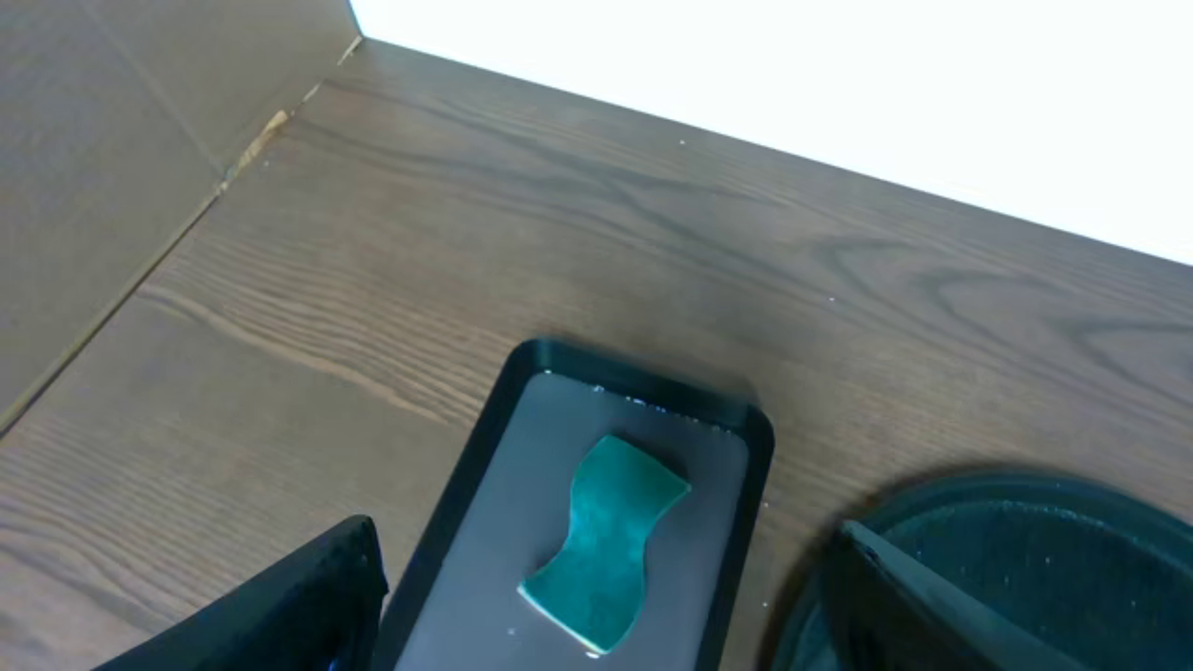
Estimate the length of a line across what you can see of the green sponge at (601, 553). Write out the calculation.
Actual size ≈ 11.5 cm
Opposite edges: (565, 629), (649, 457)
Size in pixels = √((649 − 565)² + (629 − 457)²) = 191 px
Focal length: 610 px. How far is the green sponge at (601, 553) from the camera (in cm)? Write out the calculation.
Distance = focal length × actual size / size in pixels = 610 × 11.5 / 191 = 36.7 cm
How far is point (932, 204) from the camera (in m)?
0.532
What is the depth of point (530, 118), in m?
0.590
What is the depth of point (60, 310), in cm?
45.3
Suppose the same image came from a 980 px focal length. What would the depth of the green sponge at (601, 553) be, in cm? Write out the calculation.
Distance = focal length × actual size / size in pixels = 980 × 11.5 / 191 = 59.0 cm
